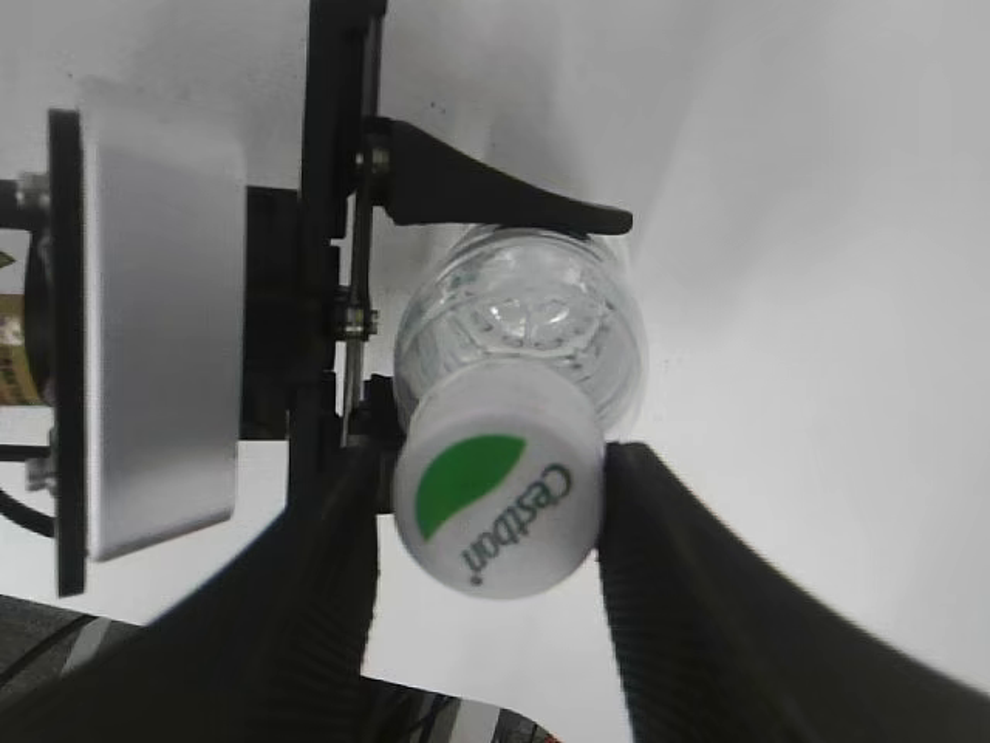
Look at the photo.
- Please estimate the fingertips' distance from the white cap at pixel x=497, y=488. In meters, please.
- 0.014 meters
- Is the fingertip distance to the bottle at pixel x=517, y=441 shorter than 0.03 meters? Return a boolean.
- true
